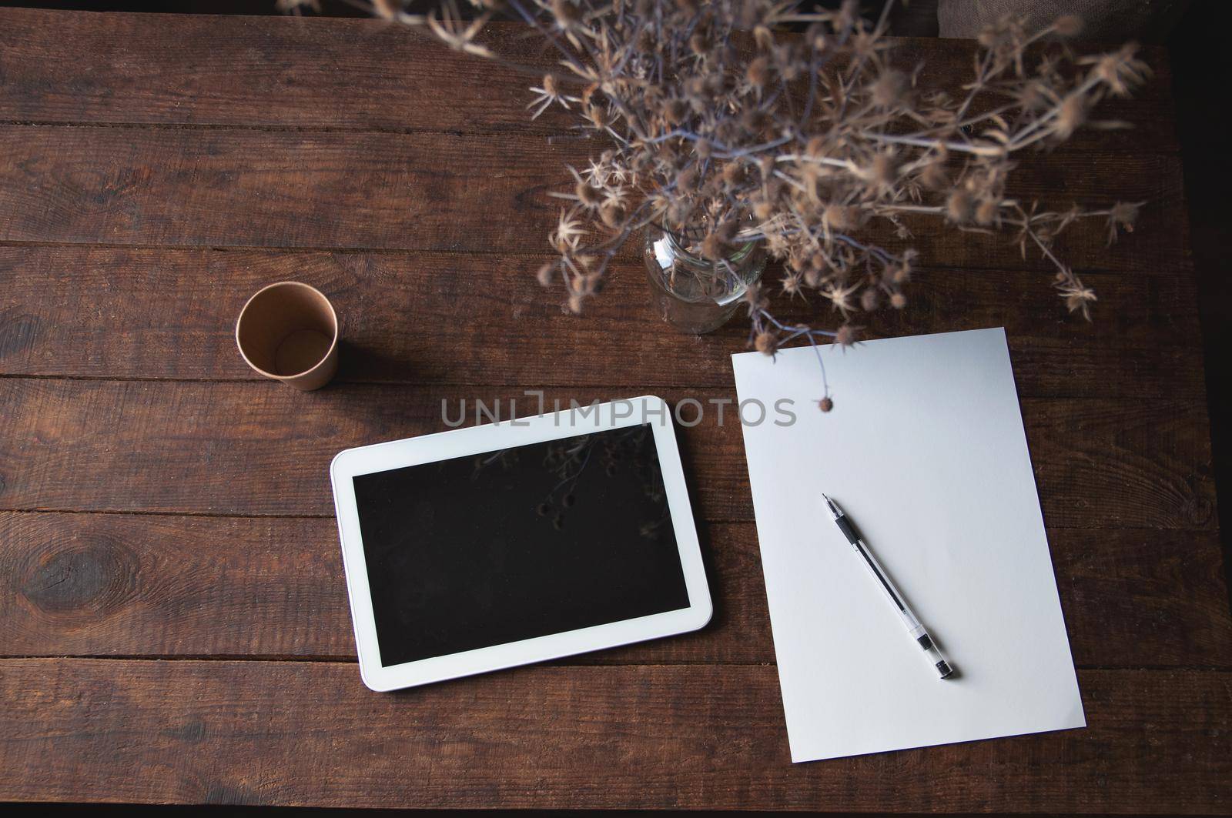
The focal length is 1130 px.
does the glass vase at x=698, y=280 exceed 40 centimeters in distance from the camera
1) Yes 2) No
1

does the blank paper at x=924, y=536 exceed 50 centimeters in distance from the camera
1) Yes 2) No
1

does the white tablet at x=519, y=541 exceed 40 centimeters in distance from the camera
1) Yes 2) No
1

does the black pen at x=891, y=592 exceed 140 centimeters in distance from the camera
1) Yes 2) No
2

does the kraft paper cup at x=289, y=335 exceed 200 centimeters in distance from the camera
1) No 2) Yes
1

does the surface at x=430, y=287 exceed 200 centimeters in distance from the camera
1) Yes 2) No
2

